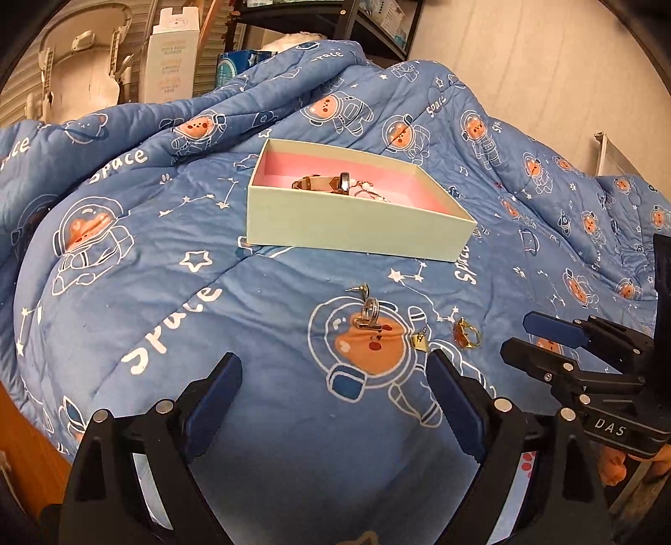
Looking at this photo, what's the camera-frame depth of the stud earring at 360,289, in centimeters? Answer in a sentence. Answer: The distance from the camera to the stud earring at 360,289 is 17.9 centimeters.
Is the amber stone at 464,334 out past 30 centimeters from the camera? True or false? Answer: false
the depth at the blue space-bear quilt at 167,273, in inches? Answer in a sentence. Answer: Seen from the camera, the blue space-bear quilt at 167,273 lies at a depth of 5.5 inches.
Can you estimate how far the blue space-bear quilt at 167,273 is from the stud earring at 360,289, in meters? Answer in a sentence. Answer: The distance of the stud earring at 360,289 from the blue space-bear quilt at 167,273 is about 0.132 meters.
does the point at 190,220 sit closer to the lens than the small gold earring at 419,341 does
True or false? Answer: false
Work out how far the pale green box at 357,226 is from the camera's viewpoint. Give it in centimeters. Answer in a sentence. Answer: Seen from the camera, the pale green box at 357,226 lies at a depth of 19.5 centimeters.
